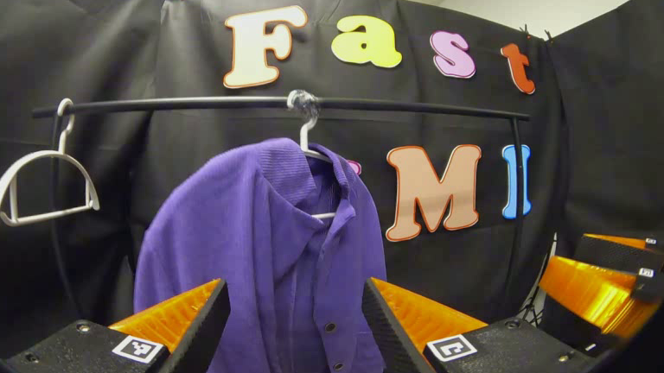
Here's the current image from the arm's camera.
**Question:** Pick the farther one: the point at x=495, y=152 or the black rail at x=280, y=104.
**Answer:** The point at x=495, y=152.

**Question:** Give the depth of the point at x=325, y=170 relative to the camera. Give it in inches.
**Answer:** 14.1 in.

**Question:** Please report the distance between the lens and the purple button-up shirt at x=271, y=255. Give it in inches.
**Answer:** 9.9 in.

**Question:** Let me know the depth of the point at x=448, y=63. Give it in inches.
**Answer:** 30.6 in.

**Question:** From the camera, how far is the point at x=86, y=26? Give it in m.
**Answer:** 0.324 m.

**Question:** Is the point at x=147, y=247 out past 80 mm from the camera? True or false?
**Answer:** True.

